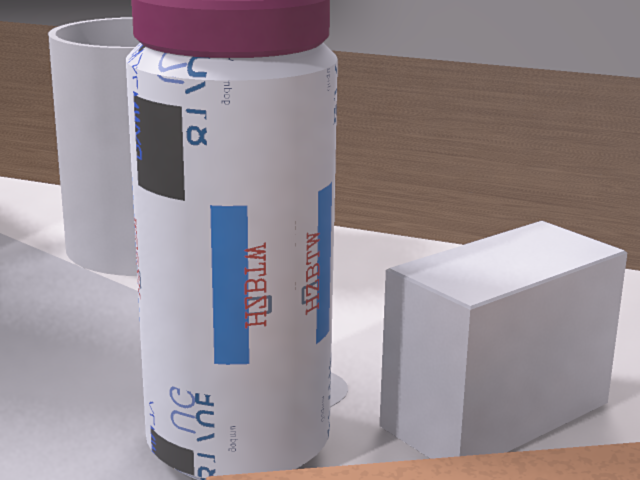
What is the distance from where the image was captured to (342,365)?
404 mm

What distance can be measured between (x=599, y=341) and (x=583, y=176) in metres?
2.966

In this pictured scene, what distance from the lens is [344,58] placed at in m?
4.870

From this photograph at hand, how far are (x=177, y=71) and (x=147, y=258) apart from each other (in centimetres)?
5.9

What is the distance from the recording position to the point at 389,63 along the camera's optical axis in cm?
477.8

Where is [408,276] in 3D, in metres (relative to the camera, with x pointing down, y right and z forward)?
(0.012, 0.028, 0.334)

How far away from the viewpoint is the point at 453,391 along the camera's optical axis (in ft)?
1.073

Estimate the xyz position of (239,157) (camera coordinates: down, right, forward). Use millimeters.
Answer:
(-22, -22, 283)

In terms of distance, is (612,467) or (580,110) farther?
(580,110)

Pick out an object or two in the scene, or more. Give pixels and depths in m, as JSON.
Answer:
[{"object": "jar", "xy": [234, 229], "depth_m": 0.291}]

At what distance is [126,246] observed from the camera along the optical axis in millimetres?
477

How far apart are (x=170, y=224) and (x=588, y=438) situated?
0.541 feet

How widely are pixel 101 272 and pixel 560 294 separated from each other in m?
0.231

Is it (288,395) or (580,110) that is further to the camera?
(580,110)

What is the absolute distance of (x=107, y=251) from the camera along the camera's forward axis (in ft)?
1.575

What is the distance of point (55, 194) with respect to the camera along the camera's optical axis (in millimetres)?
588

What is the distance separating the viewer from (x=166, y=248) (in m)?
0.299

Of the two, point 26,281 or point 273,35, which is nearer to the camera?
point 273,35
